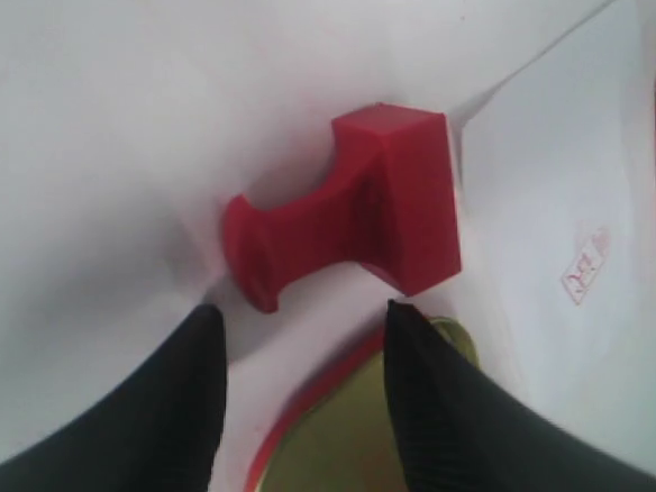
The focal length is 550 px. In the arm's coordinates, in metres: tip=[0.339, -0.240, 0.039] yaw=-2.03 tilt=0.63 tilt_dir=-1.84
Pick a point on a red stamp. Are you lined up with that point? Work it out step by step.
Red stamp: pixel (358, 206)
Spot straight below the gripper: (261, 316)
Error right in the picture ≈ 0.018 m
Error up in the picture ≈ 0.028 m
Picture right, in the arm's axes = (cos(yaw), sin(yaw)) = (cos(-2.03), sin(-2.03)) = (-0.443, -0.896)
Picture up, in the arm's axes = (-sin(yaw), cos(yaw)) = (0.896, -0.443)
Move = error right · picture right + error up · picture up = 0.018 · (-0.443, -0.896) + 0.028 · (0.896, -0.443) = (0.017, -0.029) m
Goal = tip + move = (0.339, -0.240) + (0.017, -0.029) = (0.356, -0.269) m
Length of the move = √(0.017² + (-0.029)²) = 0.034 m
Lined up (within 0.02 m)? 0.034 ≥ 0.02, so no
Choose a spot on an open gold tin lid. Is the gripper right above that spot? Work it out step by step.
Open gold tin lid: pixel (375, 426)
Spot straight below the gripper: (261, 316)
Error right in the picture ≈ 0.037 m
Error up in the picture ≈ -0.044 m
Picture right, in the arm's axes = (cos(yaw), sin(yaw)) = (cos(-2.03), sin(-2.03)) = (-0.443, -0.896)
Picture up, in the arm's axes = (-sin(yaw), cos(yaw)) = (0.896, -0.443)
Move = error right · picture right + error up · picture up = 0.037 · (-0.443, -0.896) + (-0.044) · (0.896, -0.443) = (-0.056, -0.014) m
Goal = tip + move = (0.339, -0.240) + (-0.056, -0.014) = (0.283, -0.254) m
Length of the move = √((-0.056)² + (-0.014)²) = 0.058 m
Lined up (within 0.02 m)? 0.058 ≥ 0.02, so no
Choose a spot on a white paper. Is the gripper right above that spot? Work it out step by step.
White paper: pixel (566, 178)
Spot straight below the gripper: (261, 316)
Error right in the picture ≈ 0.124 m
Error up in the picture ≈ 0.020 m
Picture right, in the arm's axes = (cos(yaw), sin(yaw)) = (cos(-2.03), sin(-2.03)) = (-0.443, -0.896)
Picture up, in the arm's axes = (-sin(yaw), cos(yaw)) = (0.896, -0.443)
Move = error right · picture right + error up · picture up = 0.124 · (-0.443, -0.896) + 0.020 · (0.896, -0.443) = (-0.037, -0.120) m
Goal = tip + move = (0.339, -0.240) + (-0.037, -0.120) = (0.302, -0.360) m
Length of the move = √((-0.037)² + (-0.120)²) = 0.126 m
Lined up (within 0.02 m)? 0.126 ≥ 0.02, so no
